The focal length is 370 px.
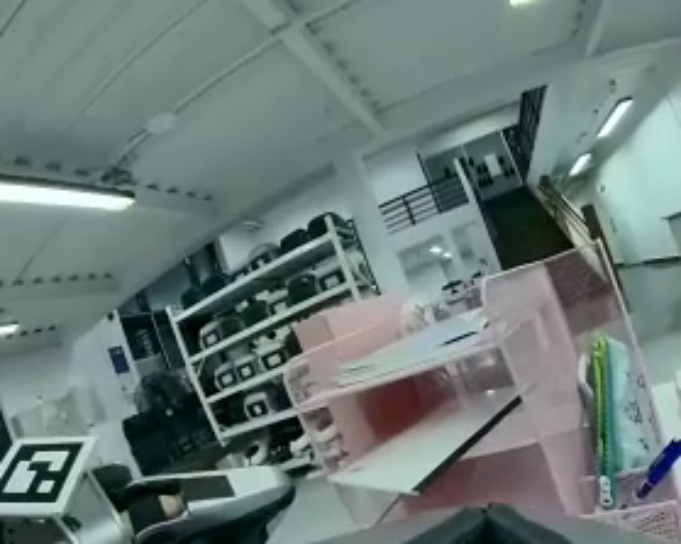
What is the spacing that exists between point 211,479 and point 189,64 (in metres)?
2.593

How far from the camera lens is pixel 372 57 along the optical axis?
2636mm

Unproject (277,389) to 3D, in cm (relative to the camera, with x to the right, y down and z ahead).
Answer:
(-63.0, 107.2, 352.3)

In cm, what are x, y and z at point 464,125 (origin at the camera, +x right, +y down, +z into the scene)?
(148.1, -193.7, 449.6)

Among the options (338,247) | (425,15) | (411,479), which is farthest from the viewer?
(338,247)

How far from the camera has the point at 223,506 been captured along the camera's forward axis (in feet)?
0.687

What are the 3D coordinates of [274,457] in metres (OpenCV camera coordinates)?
(-0.709, 1.706, 3.399)

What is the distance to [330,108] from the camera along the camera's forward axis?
316.5 centimetres

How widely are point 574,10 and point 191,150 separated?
3.223 meters

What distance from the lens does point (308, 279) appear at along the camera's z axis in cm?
338.8

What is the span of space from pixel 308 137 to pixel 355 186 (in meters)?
0.624

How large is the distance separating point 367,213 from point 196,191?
172.5cm

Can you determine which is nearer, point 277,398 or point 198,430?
point 277,398

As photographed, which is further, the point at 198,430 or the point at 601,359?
the point at 198,430

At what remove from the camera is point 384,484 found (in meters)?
0.269

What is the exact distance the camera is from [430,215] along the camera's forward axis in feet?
15.633

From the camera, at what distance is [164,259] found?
4.625 meters

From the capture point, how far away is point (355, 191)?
3491mm

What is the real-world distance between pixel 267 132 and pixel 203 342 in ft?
6.837

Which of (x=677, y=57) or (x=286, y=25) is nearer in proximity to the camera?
(x=286, y=25)

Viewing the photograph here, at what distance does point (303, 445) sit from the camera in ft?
10.610

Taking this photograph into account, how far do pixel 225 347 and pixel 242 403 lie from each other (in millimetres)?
562

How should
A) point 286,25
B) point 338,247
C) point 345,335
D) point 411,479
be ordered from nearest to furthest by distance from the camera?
point 411,479
point 345,335
point 286,25
point 338,247
